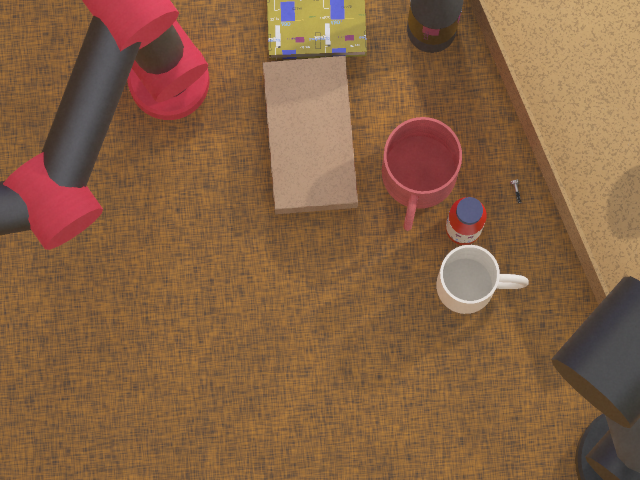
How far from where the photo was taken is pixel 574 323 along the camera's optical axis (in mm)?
2824

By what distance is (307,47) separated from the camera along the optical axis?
285.4cm

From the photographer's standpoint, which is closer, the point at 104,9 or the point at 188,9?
the point at 104,9

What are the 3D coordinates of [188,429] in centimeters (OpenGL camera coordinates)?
(-15.4, -22.2, -280.3)

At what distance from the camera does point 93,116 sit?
8.085 feet

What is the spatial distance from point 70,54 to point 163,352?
0.38m

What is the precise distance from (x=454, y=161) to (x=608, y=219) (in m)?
0.20

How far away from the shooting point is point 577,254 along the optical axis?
2834mm

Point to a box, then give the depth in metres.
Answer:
(310, 135), 2.825 metres

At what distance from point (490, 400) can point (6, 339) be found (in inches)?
22.64

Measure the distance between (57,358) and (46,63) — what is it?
1.172 feet

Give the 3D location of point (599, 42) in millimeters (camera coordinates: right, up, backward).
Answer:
(337, 238, -2876)

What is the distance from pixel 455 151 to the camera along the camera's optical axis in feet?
9.19

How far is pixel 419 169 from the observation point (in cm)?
285.0

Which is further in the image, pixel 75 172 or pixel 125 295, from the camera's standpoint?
pixel 125 295

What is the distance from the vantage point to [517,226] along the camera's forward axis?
2.84m

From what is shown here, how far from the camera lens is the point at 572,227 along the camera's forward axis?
2.79 m
